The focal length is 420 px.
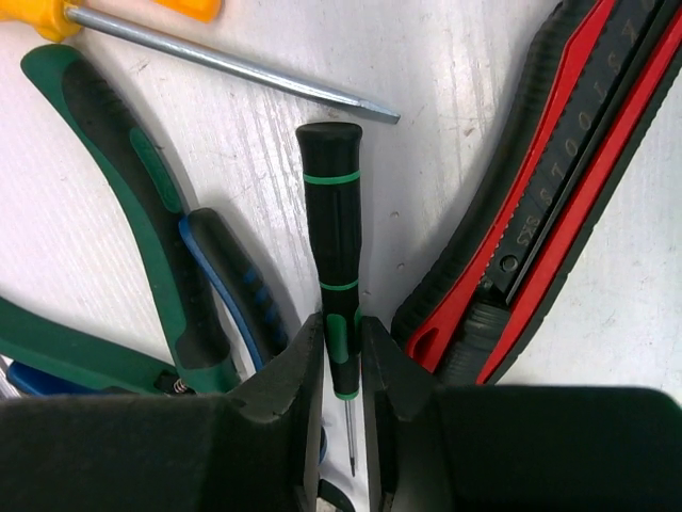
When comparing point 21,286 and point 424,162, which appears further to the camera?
point 21,286

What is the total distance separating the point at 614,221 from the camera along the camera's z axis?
0.410ft

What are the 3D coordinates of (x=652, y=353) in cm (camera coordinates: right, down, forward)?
(10.6, 3.3, 14.4)

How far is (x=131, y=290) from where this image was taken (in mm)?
152

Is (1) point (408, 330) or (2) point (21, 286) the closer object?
(1) point (408, 330)

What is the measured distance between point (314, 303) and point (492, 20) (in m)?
0.099

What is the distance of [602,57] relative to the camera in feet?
0.313

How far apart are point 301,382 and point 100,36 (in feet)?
0.359

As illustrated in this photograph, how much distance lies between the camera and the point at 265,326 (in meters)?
0.136

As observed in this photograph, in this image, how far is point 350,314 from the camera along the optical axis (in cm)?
13.5

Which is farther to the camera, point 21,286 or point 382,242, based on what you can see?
point 21,286

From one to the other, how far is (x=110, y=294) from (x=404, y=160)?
4.60 inches

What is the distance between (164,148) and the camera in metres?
0.128

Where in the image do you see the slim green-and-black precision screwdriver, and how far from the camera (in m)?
[331, 236], 0.119 m

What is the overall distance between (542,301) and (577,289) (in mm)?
24

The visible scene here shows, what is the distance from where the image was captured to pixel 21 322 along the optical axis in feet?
0.511

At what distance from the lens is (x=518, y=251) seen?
0.115 m

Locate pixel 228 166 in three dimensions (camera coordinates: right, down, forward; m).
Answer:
(-0.036, -0.028, 0.129)
